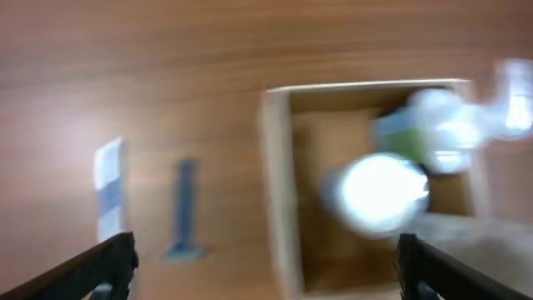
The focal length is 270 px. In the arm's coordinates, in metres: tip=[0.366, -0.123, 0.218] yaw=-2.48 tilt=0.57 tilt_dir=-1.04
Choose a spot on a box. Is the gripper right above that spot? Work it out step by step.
Box: pixel (334, 265)
Going straight down, the gripper lands at: (250, 198)
Gap right in the picture ≈ 0.105 m
Gap up in the picture ≈ -0.080 m
Picture right, in the arm's axes = (cos(yaw), sin(yaw)) = (cos(-2.48), sin(-2.48)) = (-0.789, -0.614)
Picture up, in the arm's axes = (-sin(yaw), cos(yaw)) = (0.614, -0.789)
Move = gap right · picture right + gap up · picture up = 0.105 · (-0.789, -0.614) + (-0.080) · (0.614, -0.789) = (-0.132, -0.001) m
Target = tip + move = (0.366, -0.123) + (-0.132, -0.001) = (0.234, -0.124) m
Distance to move = √((-0.132)² + (-0.001)²) = 0.132 m
Lined up (within 0.02 m)? 0.132 ≥ 0.02, so no
